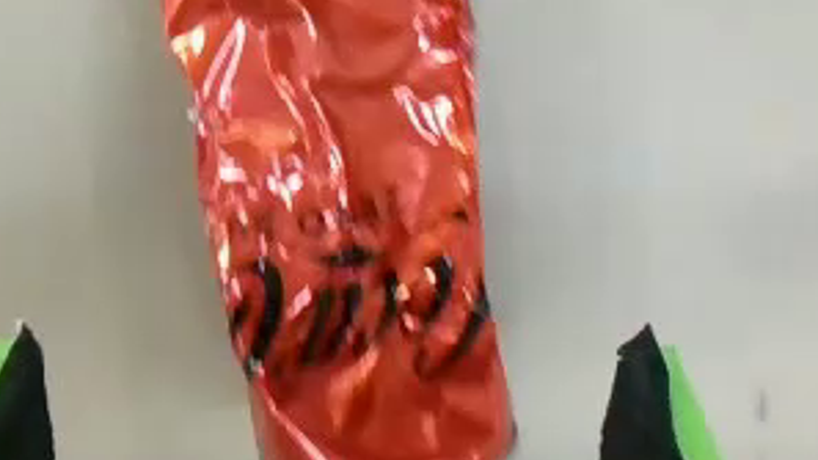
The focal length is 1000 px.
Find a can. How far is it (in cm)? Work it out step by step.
Position in the image: (334, 188)
Opposite edges: (197, 175), (475, 120)
Apparent span = sqrt((475 - 197)^2 + (175 - 120)^2) = 283 px
Actual span ≈ 5.0 cm
Distance = focal length * actual span / apparent span = 1000 * 5.0 / 283 = 17.7 cm
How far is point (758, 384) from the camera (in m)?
0.22
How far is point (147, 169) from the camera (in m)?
0.21
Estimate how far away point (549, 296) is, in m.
0.22
